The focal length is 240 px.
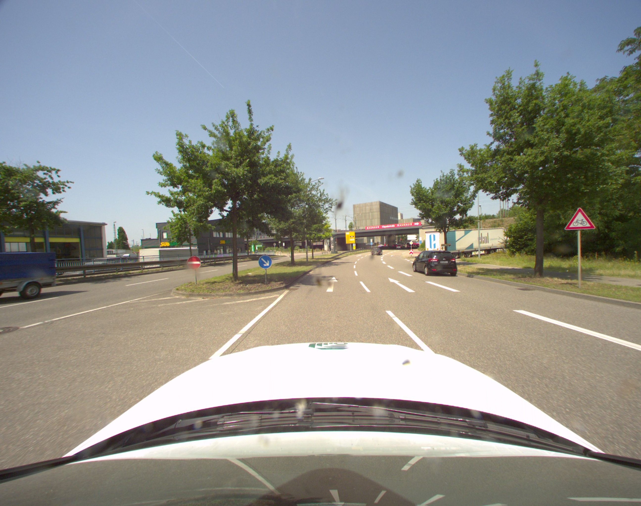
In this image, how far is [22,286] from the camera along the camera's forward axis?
8.58 metres

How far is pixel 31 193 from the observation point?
1231 cm

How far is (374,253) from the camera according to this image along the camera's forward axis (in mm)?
47012

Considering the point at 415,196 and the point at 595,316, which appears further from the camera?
the point at 415,196

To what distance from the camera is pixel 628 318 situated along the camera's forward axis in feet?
17.1

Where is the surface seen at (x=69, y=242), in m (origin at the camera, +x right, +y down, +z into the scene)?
(-27.86, -0.97, 26.19)

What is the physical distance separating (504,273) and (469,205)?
25.2 feet

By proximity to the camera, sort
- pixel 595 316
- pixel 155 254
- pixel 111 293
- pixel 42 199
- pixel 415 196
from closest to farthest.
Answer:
1. pixel 595 316
2. pixel 111 293
3. pixel 42 199
4. pixel 415 196
5. pixel 155 254

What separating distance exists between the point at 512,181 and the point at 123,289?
1813 centimetres

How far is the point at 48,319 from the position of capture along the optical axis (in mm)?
5898

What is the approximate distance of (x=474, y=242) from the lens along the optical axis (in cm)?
3414

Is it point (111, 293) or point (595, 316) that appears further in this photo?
point (111, 293)

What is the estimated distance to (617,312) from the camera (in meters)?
5.73

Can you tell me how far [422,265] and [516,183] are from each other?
6.67 meters

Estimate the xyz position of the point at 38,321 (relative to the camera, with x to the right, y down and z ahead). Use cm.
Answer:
(-680, 164, 569)

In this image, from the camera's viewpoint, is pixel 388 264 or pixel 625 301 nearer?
pixel 625 301

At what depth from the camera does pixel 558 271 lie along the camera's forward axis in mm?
13251

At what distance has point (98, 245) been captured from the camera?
97.0 ft

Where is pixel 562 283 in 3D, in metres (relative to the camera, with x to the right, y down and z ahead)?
(9.23, 1.24, 9.33)

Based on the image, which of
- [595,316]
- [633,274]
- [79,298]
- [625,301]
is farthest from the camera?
[633,274]

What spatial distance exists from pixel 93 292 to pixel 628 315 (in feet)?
56.2

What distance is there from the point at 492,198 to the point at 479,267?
6158mm

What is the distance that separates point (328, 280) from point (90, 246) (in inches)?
1324
